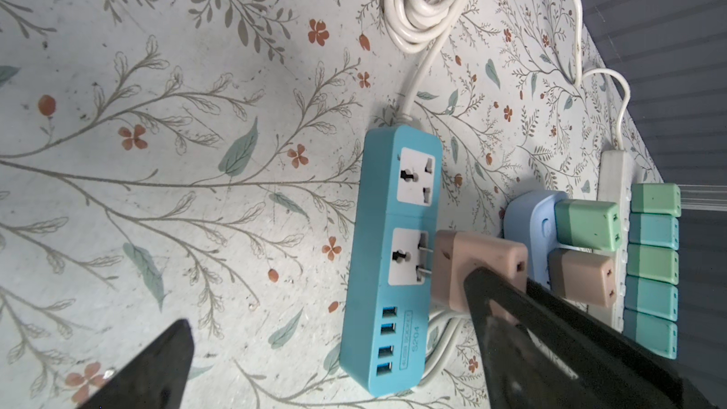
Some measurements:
1. Determine the left-right offset of the turquoise oblong plastic power strip near (393, 257) from the fingertips. In cm, please.
Right: 3.7 centimeters.
2. Please report the left/right offset of the floral-printed table covering near (115, 101) from the gripper. In cm, please.
Left: 10.4 centimeters.
3. how far in front of the tool tip is the turquoise oblong plastic power strip near (393, 257), along the approach
In cm, please.
9.1 centimeters.
4. How far in the gripper's pointing direction does the floral-printed table covering near (115, 101) lie beyond the fingertips? In cm, please.
8.1 centimeters.
